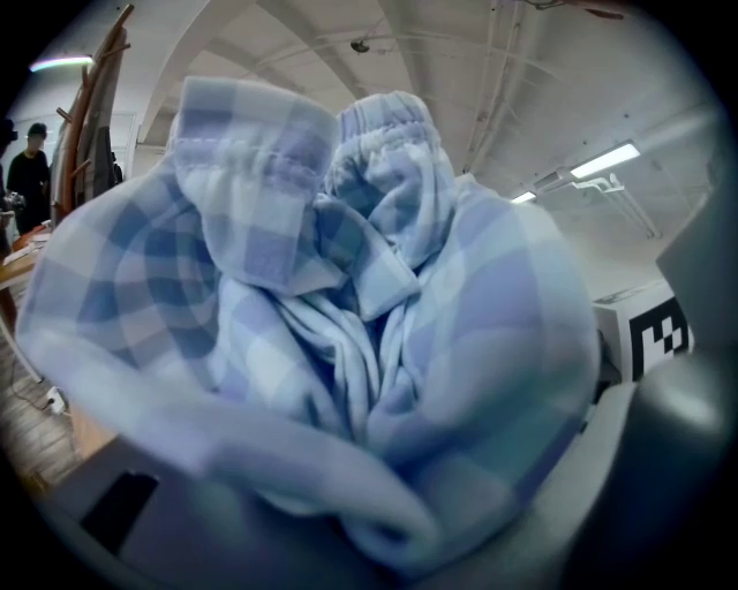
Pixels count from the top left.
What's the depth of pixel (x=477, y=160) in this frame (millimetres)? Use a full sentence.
In camera coordinates, pixel (x=477, y=160) has a depth of 3443 mm.
